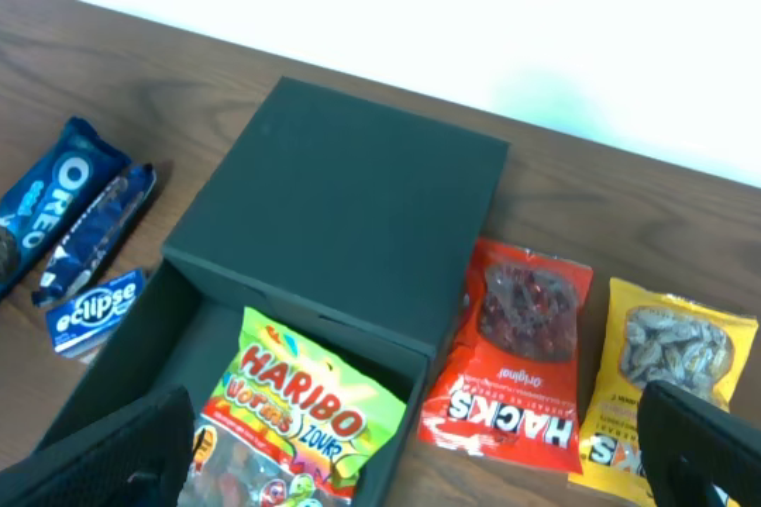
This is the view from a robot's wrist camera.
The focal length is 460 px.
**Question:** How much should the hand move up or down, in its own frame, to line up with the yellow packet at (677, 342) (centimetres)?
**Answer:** 14 centimetres down

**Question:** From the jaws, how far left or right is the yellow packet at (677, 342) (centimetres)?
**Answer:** 20 centimetres to the right

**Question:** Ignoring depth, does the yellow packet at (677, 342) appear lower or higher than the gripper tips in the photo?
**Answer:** higher

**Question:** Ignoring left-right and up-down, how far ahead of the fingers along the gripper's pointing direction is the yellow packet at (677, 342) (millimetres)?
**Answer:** 215 millimetres

